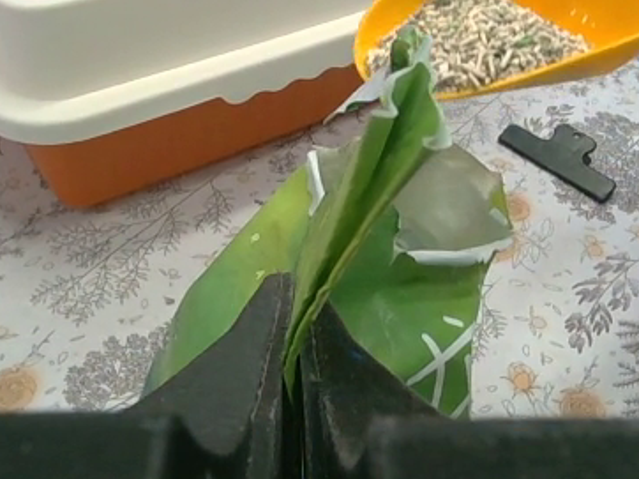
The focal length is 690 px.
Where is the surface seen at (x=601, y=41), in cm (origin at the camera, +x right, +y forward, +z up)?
(10.3, 25.1, 7.2)

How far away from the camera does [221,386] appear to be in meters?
0.086

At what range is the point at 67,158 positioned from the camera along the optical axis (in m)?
0.430

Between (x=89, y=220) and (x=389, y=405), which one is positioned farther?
(x=89, y=220)

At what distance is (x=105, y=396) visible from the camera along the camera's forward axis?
395mm

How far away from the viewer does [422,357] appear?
210mm

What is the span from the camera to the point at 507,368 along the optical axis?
0.433 m

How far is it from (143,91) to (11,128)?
0.256 ft

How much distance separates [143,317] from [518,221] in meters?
0.282

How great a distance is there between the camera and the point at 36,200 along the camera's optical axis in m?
0.494

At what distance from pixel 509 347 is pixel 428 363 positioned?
0.252 meters

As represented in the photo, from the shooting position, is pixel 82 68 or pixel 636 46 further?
pixel 82 68

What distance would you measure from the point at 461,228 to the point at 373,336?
0.164 ft

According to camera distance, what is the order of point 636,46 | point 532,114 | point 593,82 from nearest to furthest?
point 636,46
point 532,114
point 593,82

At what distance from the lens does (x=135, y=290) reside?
448mm

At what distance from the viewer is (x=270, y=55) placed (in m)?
0.445

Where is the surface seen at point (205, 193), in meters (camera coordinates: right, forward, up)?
(-0.085, 0.514, 0.034)

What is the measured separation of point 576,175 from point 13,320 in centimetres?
43.1

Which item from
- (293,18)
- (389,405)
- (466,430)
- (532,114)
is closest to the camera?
(466,430)

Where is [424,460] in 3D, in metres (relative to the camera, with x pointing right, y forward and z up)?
(0.005, 0.033, -0.010)

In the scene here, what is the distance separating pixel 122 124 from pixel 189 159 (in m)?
0.102

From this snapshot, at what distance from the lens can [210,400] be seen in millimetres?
81
